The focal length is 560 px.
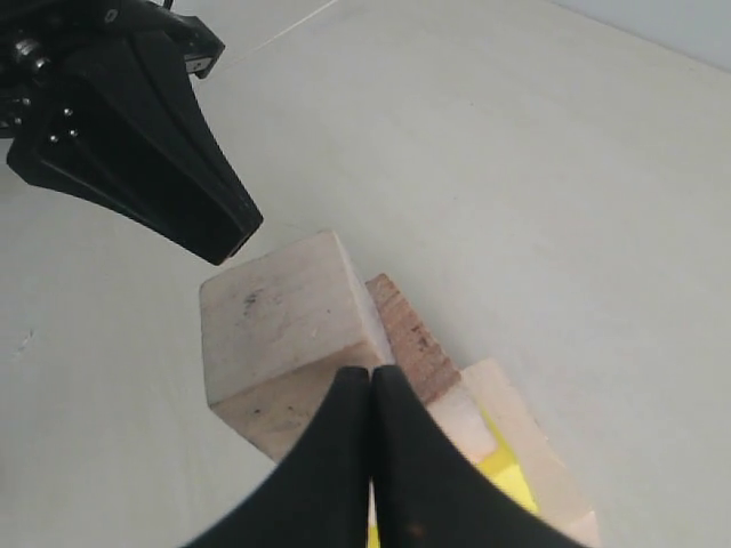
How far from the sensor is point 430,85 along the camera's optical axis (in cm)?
58.5

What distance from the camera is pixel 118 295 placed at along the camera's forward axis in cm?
54.4

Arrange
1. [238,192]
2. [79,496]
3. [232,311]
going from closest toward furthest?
[232,311] → [238,192] → [79,496]

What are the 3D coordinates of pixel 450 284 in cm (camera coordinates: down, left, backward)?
(2.4, -6.4, -41.5)

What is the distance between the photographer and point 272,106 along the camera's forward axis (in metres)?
0.672

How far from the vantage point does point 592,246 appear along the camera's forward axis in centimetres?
39.4

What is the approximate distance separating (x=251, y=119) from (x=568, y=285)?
43.4 cm

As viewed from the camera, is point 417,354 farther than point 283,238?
No

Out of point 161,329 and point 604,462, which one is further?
point 161,329

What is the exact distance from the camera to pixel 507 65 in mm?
560

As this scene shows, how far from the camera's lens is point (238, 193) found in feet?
0.622

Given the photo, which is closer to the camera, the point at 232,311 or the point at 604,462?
the point at 232,311

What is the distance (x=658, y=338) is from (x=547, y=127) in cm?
21.7

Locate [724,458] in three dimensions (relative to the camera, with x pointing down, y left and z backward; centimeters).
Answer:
(10.5, -18.3, -28.7)

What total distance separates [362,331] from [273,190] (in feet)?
1.488

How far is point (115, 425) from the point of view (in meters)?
0.441

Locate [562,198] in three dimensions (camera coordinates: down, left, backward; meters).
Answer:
(-0.041, -0.151, -0.430)

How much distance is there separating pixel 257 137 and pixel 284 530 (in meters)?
0.607

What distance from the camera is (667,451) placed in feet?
0.978

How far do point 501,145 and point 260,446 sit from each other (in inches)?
16.05

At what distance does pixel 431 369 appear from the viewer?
158 millimetres

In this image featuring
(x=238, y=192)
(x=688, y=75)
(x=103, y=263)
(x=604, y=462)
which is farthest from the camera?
(x=103, y=263)

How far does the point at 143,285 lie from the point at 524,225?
35.4cm
